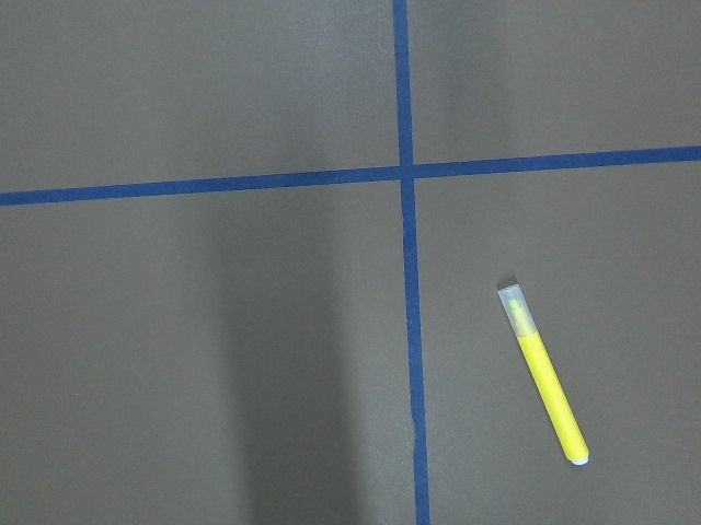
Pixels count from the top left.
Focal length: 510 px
The distance from the camera to the yellow pen at column 546, row 374 comes out to 358 millimetres.
From where the picture was taken, the surface at column 469, row 473 is about 373 millimetres away.
The distance from the camera to the surface at column 594, row 164 is 357 millimetres.
